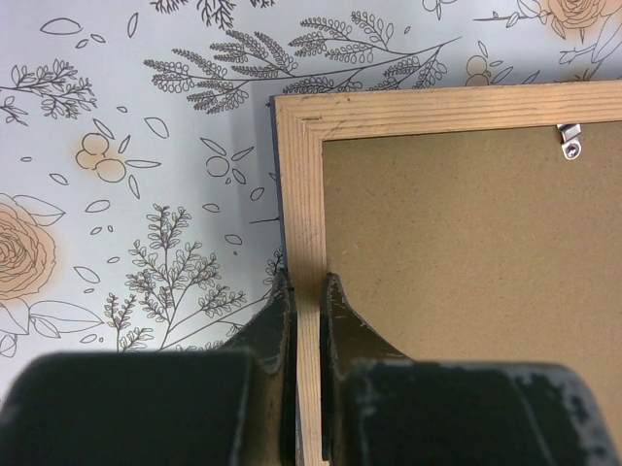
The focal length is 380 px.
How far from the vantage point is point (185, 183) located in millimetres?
140

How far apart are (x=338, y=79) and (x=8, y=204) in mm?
124

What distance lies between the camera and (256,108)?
0.14 meters

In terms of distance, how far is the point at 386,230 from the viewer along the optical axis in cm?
15.6

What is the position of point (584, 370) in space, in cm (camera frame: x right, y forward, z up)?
(14.7, 20.7, -7.5)

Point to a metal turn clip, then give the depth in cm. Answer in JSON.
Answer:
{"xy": [571, 141], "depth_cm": 15.6}

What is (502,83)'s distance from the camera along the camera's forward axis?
0.15 m

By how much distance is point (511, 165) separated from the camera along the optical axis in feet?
0.52

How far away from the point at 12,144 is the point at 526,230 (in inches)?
7.94

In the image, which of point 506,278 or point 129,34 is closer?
point 129,34

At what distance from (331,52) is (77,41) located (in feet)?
0.27

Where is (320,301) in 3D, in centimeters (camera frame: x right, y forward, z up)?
(0.1, 11.3, -2.0)

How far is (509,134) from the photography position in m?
0.15

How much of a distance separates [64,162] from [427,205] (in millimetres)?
135

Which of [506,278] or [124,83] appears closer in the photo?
[124,83]

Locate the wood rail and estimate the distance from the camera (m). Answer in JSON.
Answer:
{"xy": [306, 194], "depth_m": 0.131}

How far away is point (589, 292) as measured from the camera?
0.621 feet

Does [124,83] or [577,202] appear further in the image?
[577,202]

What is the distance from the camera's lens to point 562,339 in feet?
0.64
